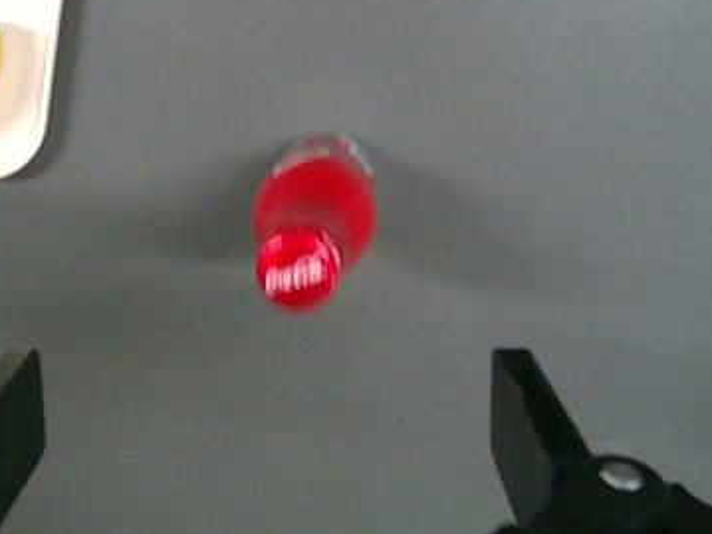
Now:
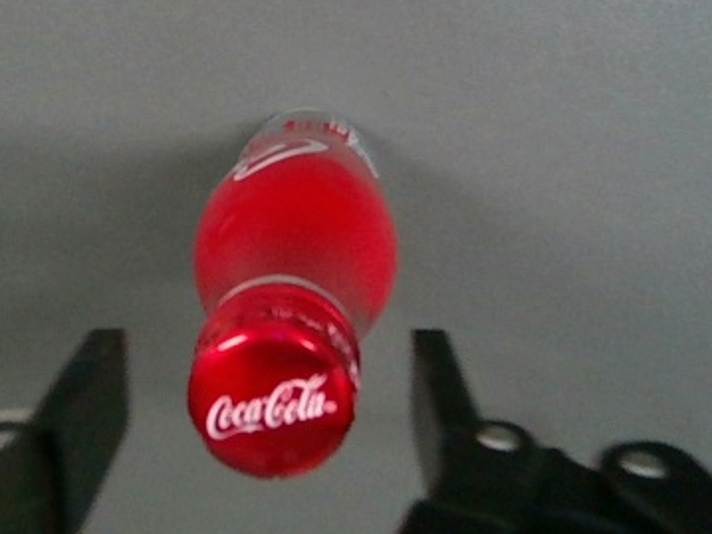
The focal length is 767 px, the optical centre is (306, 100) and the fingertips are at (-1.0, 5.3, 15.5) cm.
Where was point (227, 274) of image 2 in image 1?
[272, 222]
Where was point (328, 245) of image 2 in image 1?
[328, 205]
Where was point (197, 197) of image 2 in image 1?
[250, 194]
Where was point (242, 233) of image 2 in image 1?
[279, 202]
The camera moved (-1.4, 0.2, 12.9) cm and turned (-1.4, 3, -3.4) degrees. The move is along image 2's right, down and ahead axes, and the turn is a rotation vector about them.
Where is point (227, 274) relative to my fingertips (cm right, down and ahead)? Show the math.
In image 1: (272, 222)
Lens distortion: small
Corrected for the turn = (272, 222) rotated by (1.4, -3, 3.4) degrees = (225, 200)
Parallax in y = 200 - 274 = -74 px
Pixels from centre = 200 - 100 = 100 px
Depth = (focal length * move down - pixels from centre * move ahead) / parallax = (767 * 0.2 - 100 * 12.9) / (-74) = (153.4 - 1290) / (-74) = -1136.6 / (-74) = 15.4 cm
Right of the camera = (x - centre x) * depth / focal length = (227 - 306) * 15.4 / 767 = -1.6 cm
Down from the camera = (y - centre y) * depth / focal length = (274 - 100) * 15.4 / 767 = 3.5 cm
Offset = (right, down, depth) - fingertips = (-1.6, 3.5, 15.4) - (-1.0, 5.3, 15.5) = (-0.6, -1.8, -0.1) cm
Between the fingers? no
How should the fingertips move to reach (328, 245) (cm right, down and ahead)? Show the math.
In image 1: (328, 205)
Lens distortion: small
Corrected for the turn = (328, 205) rotated by (1.4, -3, 3.4) degrees = (282, 186)
Parallax in y = 186 - 245 = -59 px
Pixels from centre = 186 - 100 = 86 px
Depth = (focal length * move down - pixels from centre * move ahead) / parallax = (767 * 0.2 - 86 * 12.9) / (-59) = (153.4 - 1109.4) / (-59) = -956 / (-59) = 16.2 cm
Right of the camera = (x - centre x) * depth / focal length = (328 - 306) * 16.2 / 767 = 0.5 cm
Down from the camera = (y - centre y) * depth / focal length = (245 - 100) * 16.2 / 767 = 3.1 cm
Offset = (right, down, depth) - fingertips = (0.5, 3.1, 16.2) - (-1.0, 5.3, 15.5) = (1.5, -2.2, 0.7) cm
Between the fingers? no
